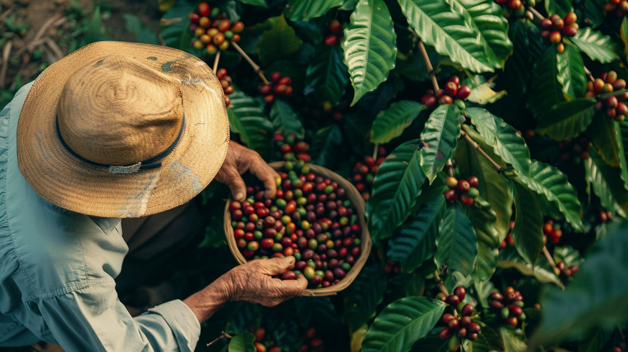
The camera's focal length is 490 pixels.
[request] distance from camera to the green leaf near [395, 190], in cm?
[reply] Its depth is about 90.4cm.
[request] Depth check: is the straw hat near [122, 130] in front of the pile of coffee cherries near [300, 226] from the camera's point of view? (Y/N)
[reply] Y.
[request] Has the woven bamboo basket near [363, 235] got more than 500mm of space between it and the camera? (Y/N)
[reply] Y.
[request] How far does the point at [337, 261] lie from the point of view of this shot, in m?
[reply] Its depth is about 0.987m.
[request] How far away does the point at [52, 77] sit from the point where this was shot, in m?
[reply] Close to 0.777m.
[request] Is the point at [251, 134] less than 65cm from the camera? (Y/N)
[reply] N.
